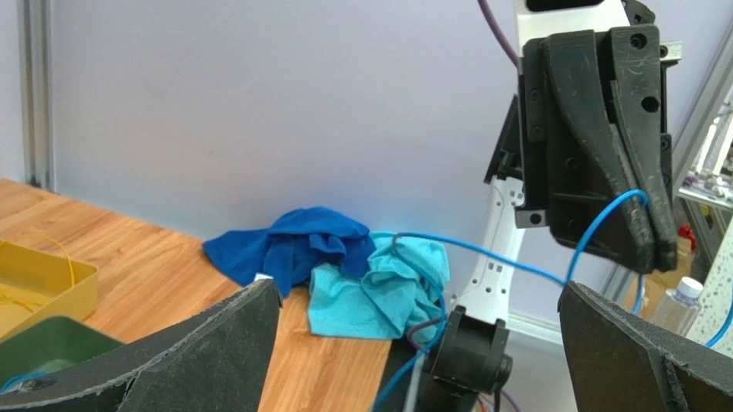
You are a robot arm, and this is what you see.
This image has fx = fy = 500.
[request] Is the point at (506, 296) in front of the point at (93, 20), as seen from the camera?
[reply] Yes.
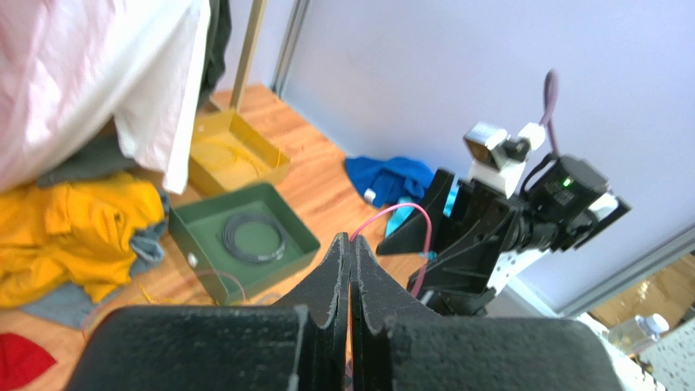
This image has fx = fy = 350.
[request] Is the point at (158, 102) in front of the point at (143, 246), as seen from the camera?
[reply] Yes.
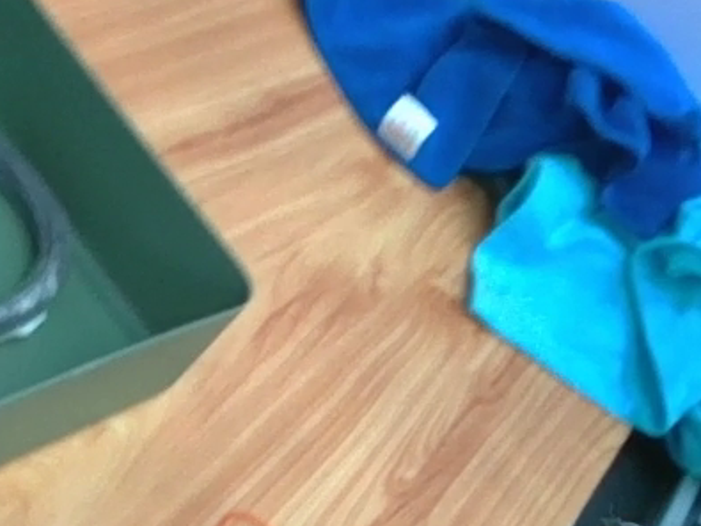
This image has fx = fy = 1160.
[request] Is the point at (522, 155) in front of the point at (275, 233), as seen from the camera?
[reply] No.
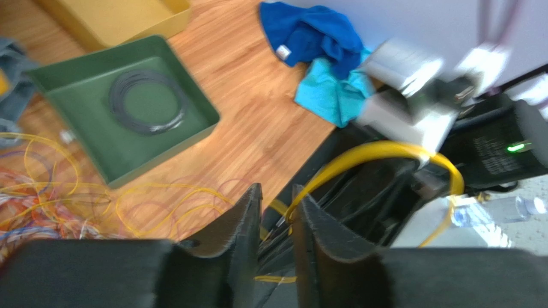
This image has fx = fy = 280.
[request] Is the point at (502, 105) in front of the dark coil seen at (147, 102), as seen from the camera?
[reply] Yes.
